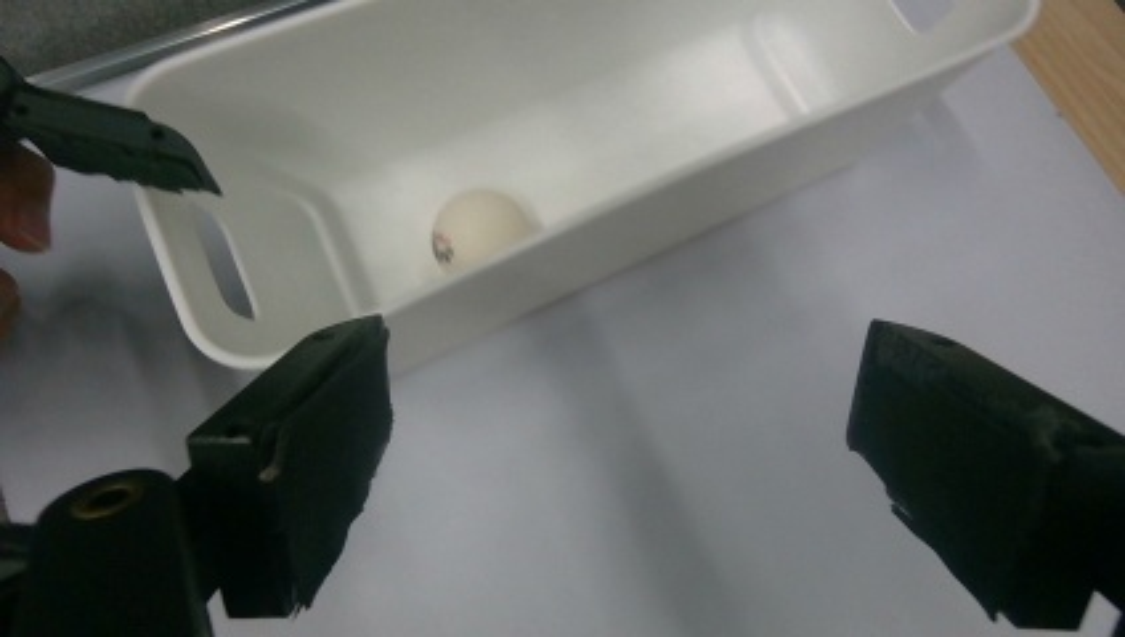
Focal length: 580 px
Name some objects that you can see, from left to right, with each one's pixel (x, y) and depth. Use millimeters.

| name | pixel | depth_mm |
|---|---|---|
| white plastic bin | [332, 136] | 226 |
| white ball | [473, 226] | 256 |

